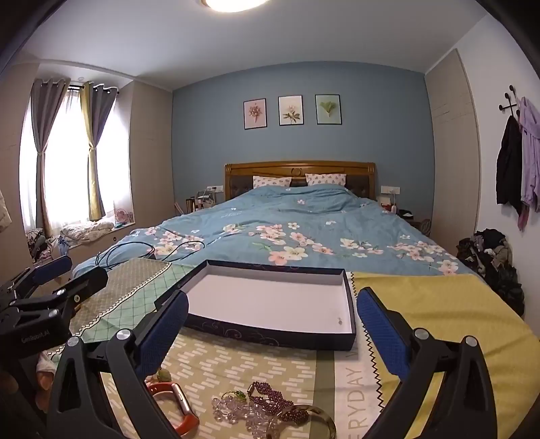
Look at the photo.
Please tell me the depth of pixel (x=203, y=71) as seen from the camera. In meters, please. about 2.026 m
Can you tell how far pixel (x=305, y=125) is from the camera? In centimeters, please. about 219.2 cm
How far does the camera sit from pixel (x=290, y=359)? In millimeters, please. about 220 mm
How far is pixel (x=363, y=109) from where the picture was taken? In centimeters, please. about 195.9 cm
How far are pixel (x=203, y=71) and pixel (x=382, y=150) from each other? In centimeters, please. about 250.8 cm
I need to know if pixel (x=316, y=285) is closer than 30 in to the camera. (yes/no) yes
